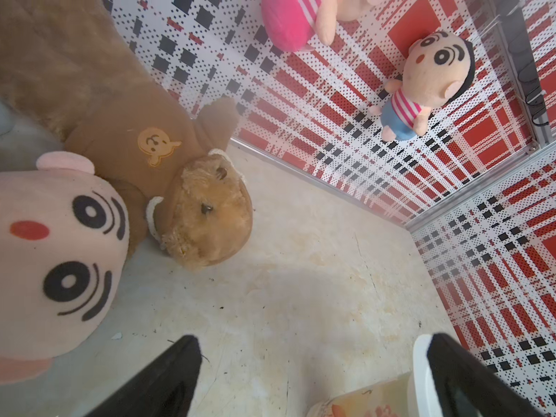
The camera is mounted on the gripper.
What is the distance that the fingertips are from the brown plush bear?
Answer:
29.8 centimetres
